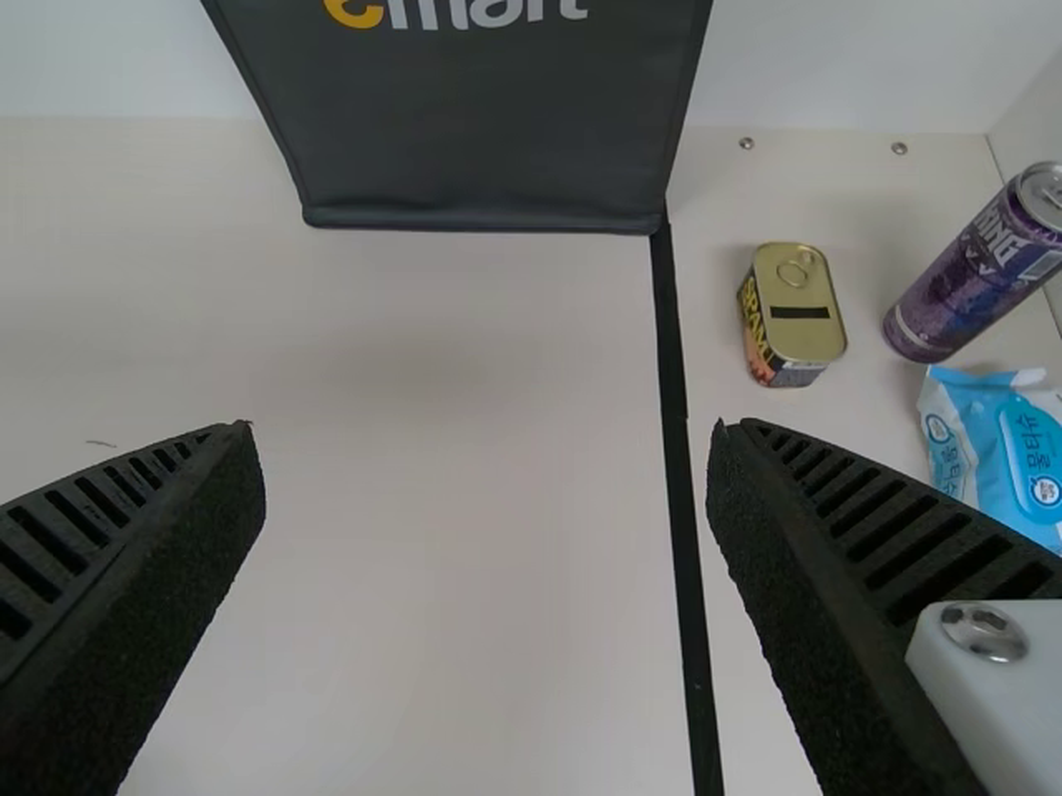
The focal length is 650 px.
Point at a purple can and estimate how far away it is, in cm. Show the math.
Location: (973, 284)
Edges: (957, 237), (1023, 299)
Size in the image = √((1023 - 957)² + (299 - 237)²) = 91 px
True size ≈ 5.7 cm
Distance from the camera = focal length · true size / size in the image = 650 · 5.7 / 91 = 40.7 cm
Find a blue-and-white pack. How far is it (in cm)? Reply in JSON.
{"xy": [1014, 451], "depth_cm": 40.5}
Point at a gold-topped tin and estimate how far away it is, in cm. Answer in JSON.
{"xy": [802, 312], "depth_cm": 46.5}
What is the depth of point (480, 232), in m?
0.542
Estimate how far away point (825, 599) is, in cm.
7.3
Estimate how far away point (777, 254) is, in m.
0.486
